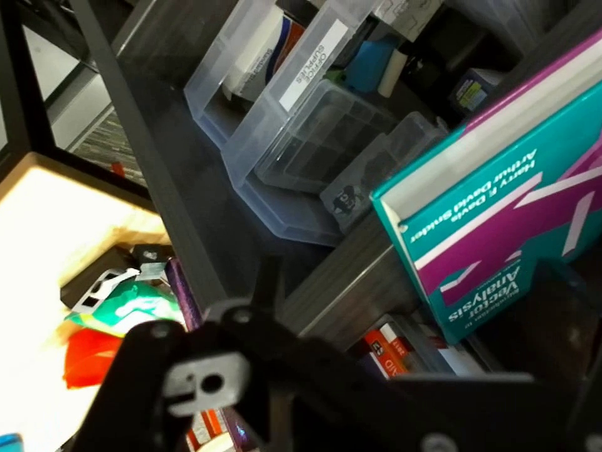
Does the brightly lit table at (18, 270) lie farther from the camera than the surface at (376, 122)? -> Yes.
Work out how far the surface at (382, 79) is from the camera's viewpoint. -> 47 centimetres.
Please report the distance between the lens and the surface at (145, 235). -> 88 centimetres.
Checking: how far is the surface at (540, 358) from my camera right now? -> 47 centimetres.
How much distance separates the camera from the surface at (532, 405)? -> 9 centimetres.
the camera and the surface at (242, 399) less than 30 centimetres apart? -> Yes.
